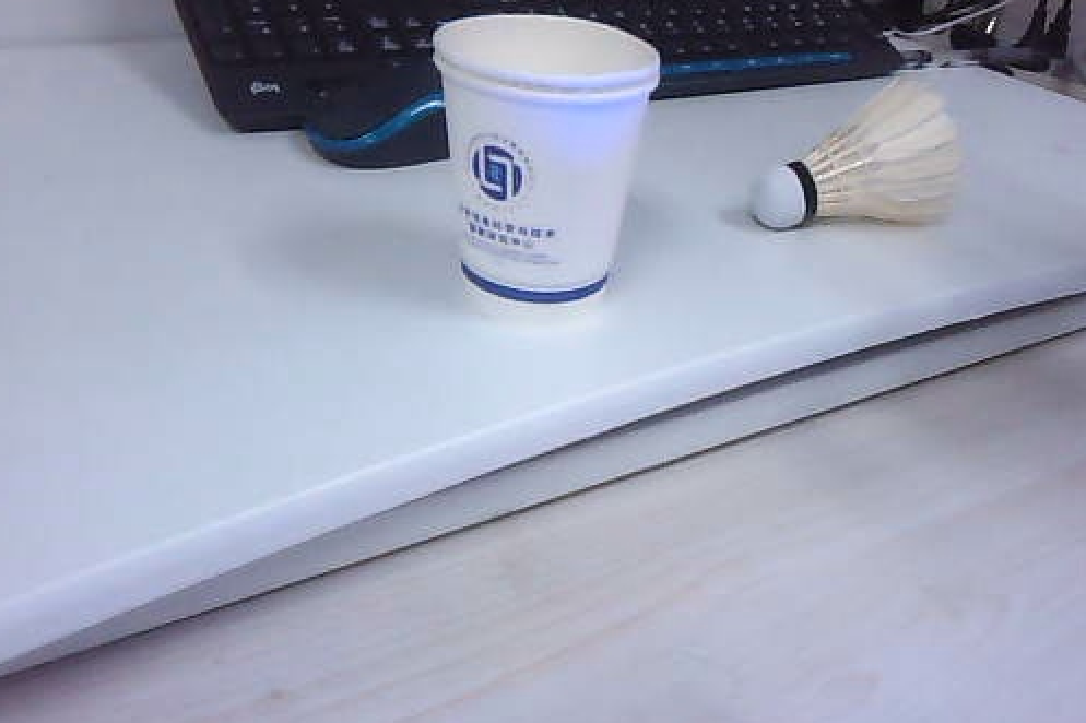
**Splitting the photo down the middle, which half would be wrong to throw away if the cream feathered badminton is needed, right or left?
A: left
B: right**
B: right

**To help a person at the camera spot the white paper cup, should I tell them it's right or left of the cream feathered badminton?
A: left
B: right**
A: left

